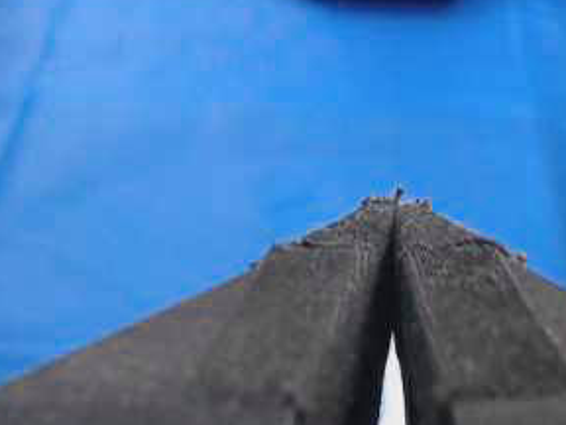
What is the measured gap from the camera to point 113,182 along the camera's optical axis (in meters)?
0.620

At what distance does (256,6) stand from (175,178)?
17.7 centimetres

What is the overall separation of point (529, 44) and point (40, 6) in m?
0.295

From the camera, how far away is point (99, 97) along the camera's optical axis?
0.685m

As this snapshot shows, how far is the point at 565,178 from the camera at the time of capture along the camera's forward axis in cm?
61.4

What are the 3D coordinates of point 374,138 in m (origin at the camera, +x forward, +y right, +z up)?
(0.647, 0.047, 0.038)

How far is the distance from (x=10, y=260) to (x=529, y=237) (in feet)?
0.775

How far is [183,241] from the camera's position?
1.903 ft

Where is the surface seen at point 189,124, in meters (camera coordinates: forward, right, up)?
(0.662, -0.049, 0.046)

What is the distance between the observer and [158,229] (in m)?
0.588

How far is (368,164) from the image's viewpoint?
62.8 cm

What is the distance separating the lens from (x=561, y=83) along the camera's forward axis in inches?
26.99

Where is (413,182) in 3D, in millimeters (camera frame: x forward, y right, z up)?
(614, 64, 15)

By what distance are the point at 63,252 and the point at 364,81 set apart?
20.6cm

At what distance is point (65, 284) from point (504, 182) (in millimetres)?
216

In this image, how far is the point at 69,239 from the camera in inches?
22.99

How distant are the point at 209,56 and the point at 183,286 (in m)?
0.205

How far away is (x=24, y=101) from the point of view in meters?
0.685
